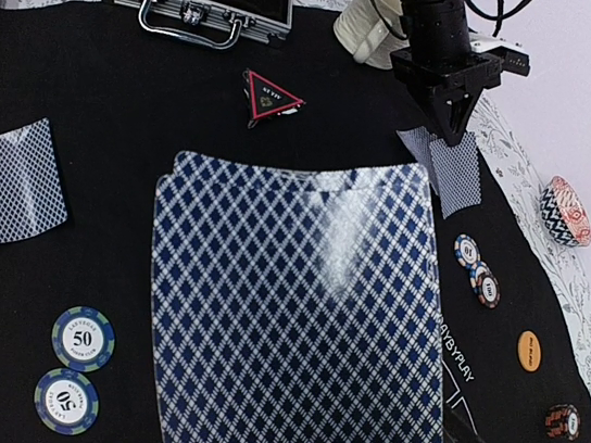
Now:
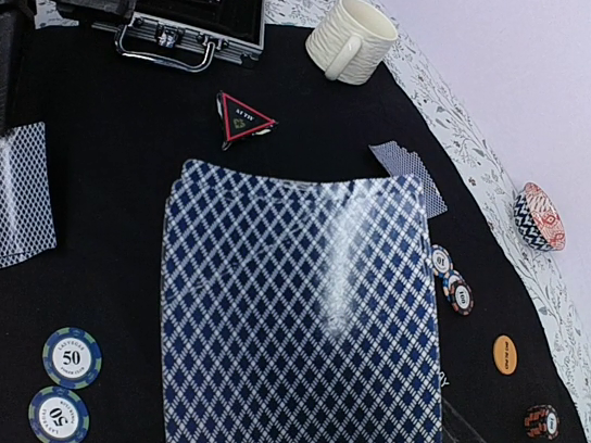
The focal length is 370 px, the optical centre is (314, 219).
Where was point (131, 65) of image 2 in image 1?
[157, 42]
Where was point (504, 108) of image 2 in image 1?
[532, 99]
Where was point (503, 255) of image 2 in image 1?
[529, 249]
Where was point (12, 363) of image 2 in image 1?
[19, 342]
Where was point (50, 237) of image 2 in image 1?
[61, 212]
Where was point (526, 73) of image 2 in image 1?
[554, 65]
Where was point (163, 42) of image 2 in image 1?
[188, 19]
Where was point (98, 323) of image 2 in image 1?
[112, 302]
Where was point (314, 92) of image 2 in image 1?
[342, 75]
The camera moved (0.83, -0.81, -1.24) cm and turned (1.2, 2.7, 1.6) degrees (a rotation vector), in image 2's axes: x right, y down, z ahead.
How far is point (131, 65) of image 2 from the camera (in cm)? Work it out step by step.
Match in image 1: (157, 42)
Lens distortion: too large to triangulate
Estimated depth ≈ 30.9 cm
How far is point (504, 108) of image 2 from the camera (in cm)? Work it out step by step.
Match in image 1: (532, 99)
Lens distortion: too large to triangulate
Estimated depth ≈ 57.9 cm
